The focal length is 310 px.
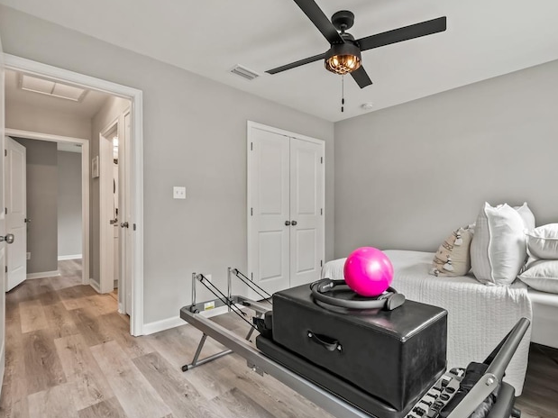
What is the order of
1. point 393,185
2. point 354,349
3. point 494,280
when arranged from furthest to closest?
point 393,185, point 494,280, point 354,349

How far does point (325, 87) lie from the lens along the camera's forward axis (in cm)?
335

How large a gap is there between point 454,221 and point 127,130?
3628 mm

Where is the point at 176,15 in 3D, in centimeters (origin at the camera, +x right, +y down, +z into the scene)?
(-72, -136, 215)

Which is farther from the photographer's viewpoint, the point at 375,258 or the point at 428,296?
the point at 428,296

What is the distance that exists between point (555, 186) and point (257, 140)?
2.92 metres

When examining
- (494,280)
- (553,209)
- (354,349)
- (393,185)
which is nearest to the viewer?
(354,349)

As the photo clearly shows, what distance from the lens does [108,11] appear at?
6.92ft

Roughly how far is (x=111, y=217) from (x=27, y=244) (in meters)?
2.00

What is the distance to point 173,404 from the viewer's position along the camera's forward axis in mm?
1727

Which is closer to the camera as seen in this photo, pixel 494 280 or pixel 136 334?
pixel 494 280

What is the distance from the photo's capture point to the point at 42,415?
64.6 inches

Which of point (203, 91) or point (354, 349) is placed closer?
point (354, 349)

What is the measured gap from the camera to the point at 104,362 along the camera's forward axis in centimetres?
220

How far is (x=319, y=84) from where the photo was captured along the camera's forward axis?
3.26m

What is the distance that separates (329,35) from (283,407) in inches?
85.9

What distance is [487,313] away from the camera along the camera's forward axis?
1839 mm

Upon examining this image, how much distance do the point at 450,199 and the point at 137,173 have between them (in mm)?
3229

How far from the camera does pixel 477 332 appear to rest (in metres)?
1.86

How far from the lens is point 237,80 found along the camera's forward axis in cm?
318

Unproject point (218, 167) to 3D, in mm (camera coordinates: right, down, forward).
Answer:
(-635, -442, 3229)

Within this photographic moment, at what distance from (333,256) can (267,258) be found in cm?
129

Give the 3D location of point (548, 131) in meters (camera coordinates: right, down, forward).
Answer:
(2.47, -0.71, 2.81)
